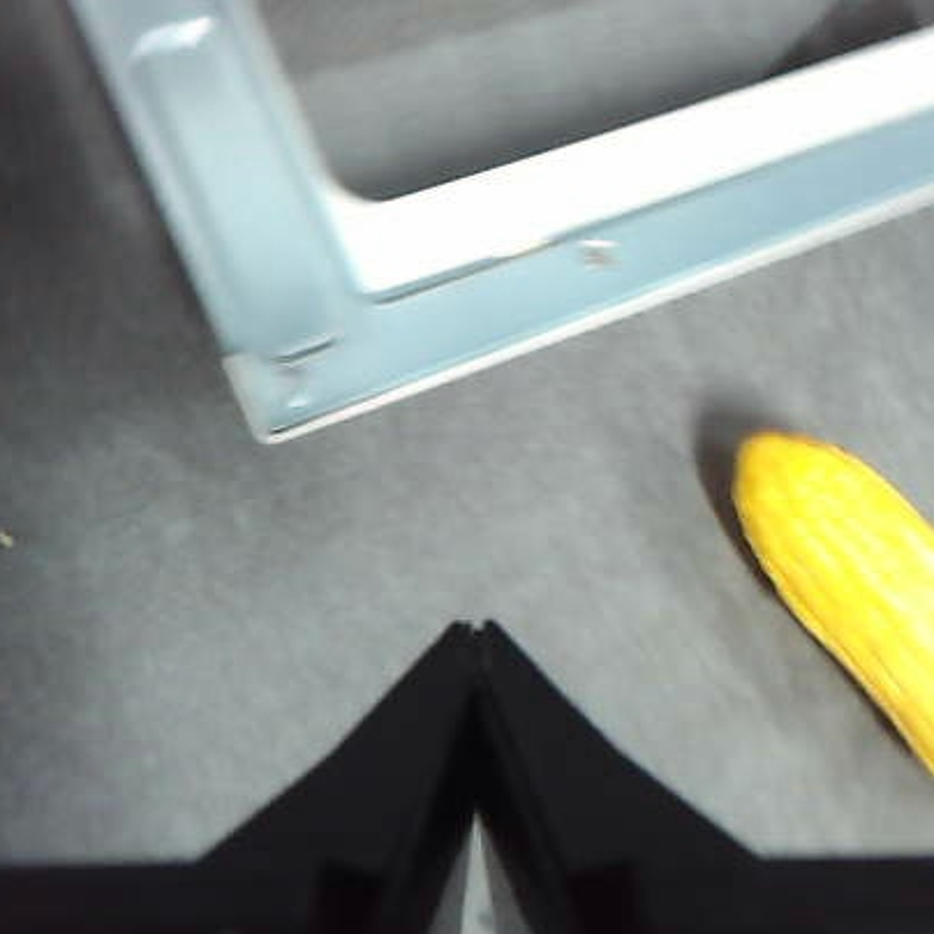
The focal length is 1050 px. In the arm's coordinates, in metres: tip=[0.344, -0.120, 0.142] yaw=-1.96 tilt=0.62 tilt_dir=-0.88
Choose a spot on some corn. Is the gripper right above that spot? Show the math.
Corn: at (928, 632)
Going straight down, the gripper lands at: (301, 669)
Error right in the image ≈ 0.152 m
Error up in the image ≈ 0.007 m
Image right, in the arm's axes = (cos(yaw), sin(yaw)) = (cos(-1.96), sin(-1.96)) = (-0.379, -0.925)
Image up, in the arm's axes = (-sin(yaw), cos(yaw)) = (0.925, -0.379)
Move = error right · image right + error up · image up = 0.152 · (-0.379, -0.925) + 0.007 · (0.925, -0.379) = (-0.051, -0.143) m
Target = tip + move = (0.344, -0.120) + (-0.051, -0.143) = (0.293, -0.263) m
Distance to move = √((-0.051)² + (-0.143)²) = 0.152 m
Lined up (within 0.02 m)? 0.152 ≥ 0.02, so no
